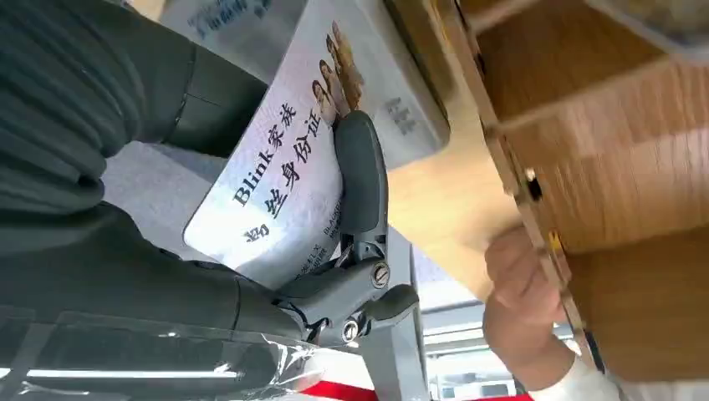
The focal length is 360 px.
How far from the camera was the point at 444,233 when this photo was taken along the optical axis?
34.2cm

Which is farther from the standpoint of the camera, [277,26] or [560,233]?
[560,233]

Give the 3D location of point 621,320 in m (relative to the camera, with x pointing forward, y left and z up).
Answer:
(0.164, -0.122, -0.054)

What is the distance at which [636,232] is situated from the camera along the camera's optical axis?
17.2 centimetres

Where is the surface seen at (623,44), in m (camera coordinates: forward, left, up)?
(0.087, -0.065, 0.039)

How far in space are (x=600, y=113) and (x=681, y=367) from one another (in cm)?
10.8

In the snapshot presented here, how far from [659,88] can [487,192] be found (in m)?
0.167

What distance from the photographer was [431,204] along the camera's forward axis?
0.964ft

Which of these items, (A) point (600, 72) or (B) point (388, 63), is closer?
(A) point (600, 72)

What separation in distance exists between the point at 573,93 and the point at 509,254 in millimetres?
259

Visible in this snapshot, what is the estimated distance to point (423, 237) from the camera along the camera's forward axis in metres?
0.352

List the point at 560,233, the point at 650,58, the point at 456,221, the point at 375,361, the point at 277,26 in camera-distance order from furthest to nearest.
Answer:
the point at 375,361
the point at 456,221
the point at 560,233
the point at 277,26
the point at 650,58

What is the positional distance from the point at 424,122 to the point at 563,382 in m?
0.528

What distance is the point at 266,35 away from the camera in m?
0.134

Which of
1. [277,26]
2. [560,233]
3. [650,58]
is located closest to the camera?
[650,58]

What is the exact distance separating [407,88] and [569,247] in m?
0.119

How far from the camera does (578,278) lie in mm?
183

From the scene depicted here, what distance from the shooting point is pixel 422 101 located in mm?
167

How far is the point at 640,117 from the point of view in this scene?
0.125 metres

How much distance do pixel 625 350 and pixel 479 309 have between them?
330.6 centimetres

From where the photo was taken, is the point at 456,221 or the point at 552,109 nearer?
the point at 552,109

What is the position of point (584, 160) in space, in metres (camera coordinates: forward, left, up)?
(0.152, -0.097, 0.018)

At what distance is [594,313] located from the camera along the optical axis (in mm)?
172
